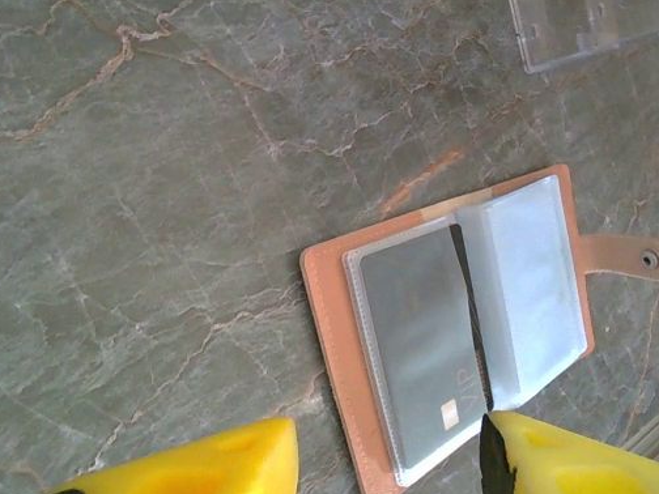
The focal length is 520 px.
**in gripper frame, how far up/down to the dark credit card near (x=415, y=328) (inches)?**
Down by 1.6in.

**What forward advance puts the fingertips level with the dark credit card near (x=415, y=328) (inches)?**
Roughly 3.7in.

